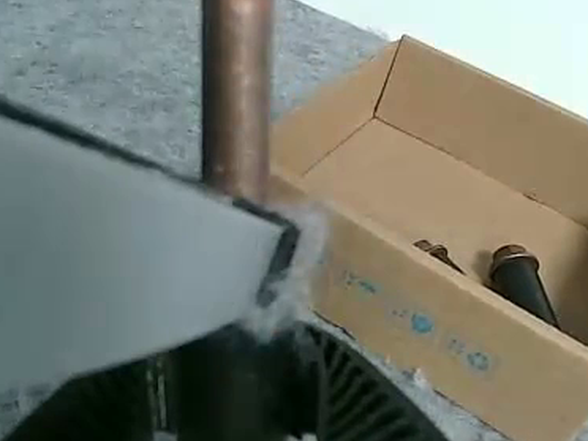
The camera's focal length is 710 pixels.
Prompt: How far away does the dark sleeve at (225,429) sit from the point where this was shot?
Response: 108 mm

Prompt: Please determine how far apart the surface at (87,38) and the dark sleeve at (225,429) are.
Response: 332 mm

Prompt: Which of the surface at (62,432) and the surface at (467,30) is at the greater distance from the camera?
Response: the surface at (467,30)

Prompt: Any idea how far the surface at (443,380) is from the surface at (320,309)?
Response: 50 mm

